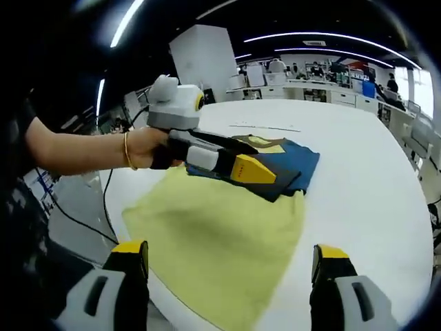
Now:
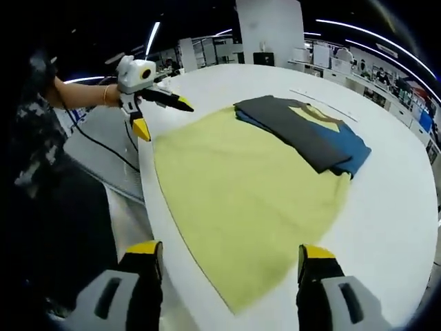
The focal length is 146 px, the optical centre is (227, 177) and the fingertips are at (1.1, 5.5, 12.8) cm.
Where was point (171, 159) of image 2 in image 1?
[143, 229]
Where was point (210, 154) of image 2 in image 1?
[174, 216]
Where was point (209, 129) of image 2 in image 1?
[168, 192]
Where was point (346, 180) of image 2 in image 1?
[300, 197]
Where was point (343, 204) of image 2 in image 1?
[302, 223]
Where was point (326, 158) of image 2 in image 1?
[276, 184]
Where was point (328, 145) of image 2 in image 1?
[276, 171]
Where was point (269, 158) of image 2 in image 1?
[224, 206]
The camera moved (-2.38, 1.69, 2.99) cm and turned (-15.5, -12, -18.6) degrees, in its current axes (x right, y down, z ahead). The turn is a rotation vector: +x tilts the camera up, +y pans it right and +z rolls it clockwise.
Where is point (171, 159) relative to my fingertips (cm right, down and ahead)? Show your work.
Same point in image 1: (143, 229)
Lens distortion: too large to triangulate
Depth by eye: about 26.5 cm
Right of the camera: about -10.9 cm
Down from the camera: about -3.5 cm
From the fingertips = (right, down, depth) - fingertips = (-10.9, -3.5, 26.5) - (1.1, 5.5, 12.8) = (-12.0, -9.0, 13.7) cm
Is that point where the fingertips would close? no
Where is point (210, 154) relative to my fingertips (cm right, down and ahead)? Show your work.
Same point in image 1: (174, 216)
Lens distortion: small
With the camera's turn undone = (174, 216) rotated by (15.5, 12, 18.6) degrees = (204, 162)
Disparity in y = 162 - 154 = 8 px, too small to triangulate
Depth by eye: about 25.6 cm
Right of the camera: about -3.1 cm
Down from the camera: about -4.2 cm
From the fingertips = (right, down, depth) - fingertips = (-3.1, -4.2, 25.6) - (1.1, 5.5, 12.8) = (-4.2, -9.7, 12.8) cm
Is that point where the fingertips would close? no
